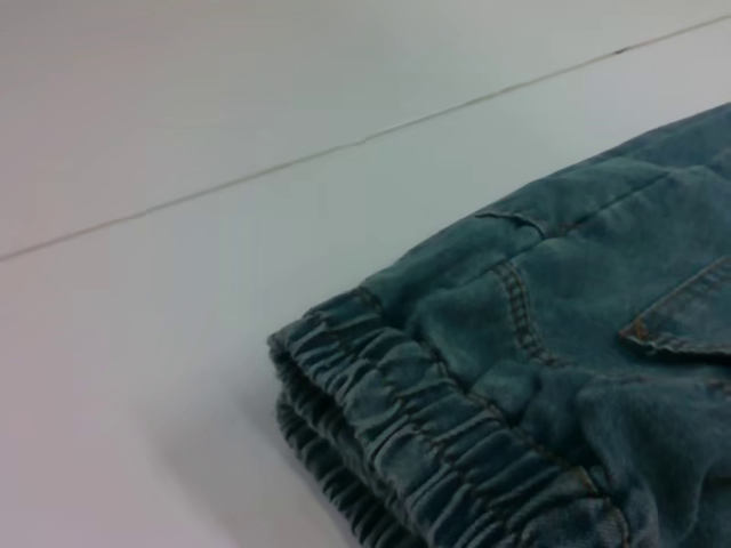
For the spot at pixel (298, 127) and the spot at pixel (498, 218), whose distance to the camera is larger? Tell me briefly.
the spot at pixel (298, 127)
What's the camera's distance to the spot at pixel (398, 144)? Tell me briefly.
418 mm from the camera.
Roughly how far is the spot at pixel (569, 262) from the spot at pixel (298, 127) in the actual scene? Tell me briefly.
That's roughly 210 mm.
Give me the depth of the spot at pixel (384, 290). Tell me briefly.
Somewhere near 260 mm.
